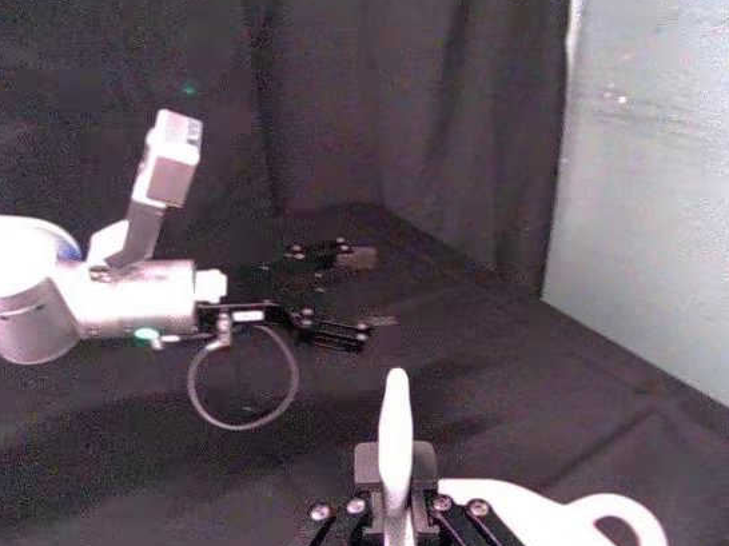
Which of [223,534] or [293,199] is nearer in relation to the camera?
[223,534]

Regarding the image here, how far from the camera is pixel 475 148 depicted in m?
0.90

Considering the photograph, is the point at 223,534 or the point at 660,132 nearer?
the point at 223,534

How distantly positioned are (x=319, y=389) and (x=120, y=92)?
49.8 cm

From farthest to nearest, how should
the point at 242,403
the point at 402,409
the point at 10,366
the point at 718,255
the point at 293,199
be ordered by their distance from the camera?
the point at 293,199 → the point at 718,255 → the point at 10,366 → the point at 242,403 → the point at 402,409

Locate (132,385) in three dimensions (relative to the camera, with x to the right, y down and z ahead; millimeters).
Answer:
(-219, 106, 494)

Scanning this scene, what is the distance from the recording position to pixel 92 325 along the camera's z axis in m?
0.37

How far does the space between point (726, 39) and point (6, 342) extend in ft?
2.70

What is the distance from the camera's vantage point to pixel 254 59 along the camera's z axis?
0.75m

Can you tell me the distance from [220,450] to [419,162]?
624 millimetres

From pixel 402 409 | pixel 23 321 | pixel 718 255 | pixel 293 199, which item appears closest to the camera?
pixel 402 409

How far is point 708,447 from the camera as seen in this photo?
0.41 meters

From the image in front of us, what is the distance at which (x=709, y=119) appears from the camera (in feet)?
2.24

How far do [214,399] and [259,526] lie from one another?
0.14 metres

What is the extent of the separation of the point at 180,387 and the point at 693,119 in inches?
28.35

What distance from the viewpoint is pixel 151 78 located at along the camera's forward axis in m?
0.70

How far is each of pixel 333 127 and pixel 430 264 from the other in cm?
29.7

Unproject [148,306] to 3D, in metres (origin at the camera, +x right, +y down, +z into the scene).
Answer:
(-0.154, 0.024, 0.372)

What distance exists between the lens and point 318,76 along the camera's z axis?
79.5 cm

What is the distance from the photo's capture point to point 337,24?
2.510 ft

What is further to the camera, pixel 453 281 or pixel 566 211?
pixel 566 211

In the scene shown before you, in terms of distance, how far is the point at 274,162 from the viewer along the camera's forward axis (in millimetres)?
838

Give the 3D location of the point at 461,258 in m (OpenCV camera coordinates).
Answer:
(0.133, -0.020, 0.724)
